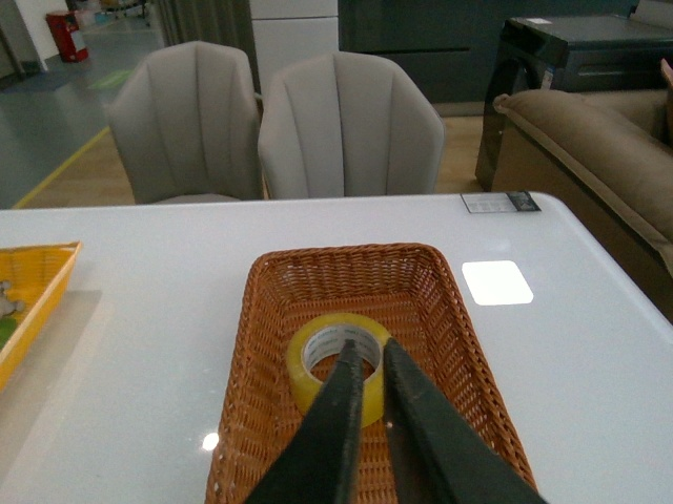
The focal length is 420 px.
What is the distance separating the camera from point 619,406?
44.5 cm

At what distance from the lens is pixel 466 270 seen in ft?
2.044

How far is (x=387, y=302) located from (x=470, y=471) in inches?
18.93

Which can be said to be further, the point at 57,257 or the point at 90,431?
the point at 57,257

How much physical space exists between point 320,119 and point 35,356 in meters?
0.767

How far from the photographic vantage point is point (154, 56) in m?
1.263

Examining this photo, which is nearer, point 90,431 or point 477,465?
point 477,465

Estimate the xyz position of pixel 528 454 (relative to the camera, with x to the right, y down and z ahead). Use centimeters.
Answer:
(18.5, 19.1, 40.1)

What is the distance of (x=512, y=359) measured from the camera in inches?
19.26

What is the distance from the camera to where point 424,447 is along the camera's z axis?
0.070 metres

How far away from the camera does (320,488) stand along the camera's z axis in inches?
2.27

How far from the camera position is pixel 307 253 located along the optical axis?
0.540 metres

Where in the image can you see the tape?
(312,368)

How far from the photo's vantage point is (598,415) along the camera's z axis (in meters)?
0.437

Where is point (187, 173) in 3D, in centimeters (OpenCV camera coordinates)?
(-50.3, -28.1, 141.2)

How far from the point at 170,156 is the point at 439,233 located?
102.7 cm

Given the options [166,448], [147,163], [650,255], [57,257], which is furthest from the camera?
[147,163]

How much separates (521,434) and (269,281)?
12.95 inches

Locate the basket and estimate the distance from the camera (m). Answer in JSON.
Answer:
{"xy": [442, 348], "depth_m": 0.454}
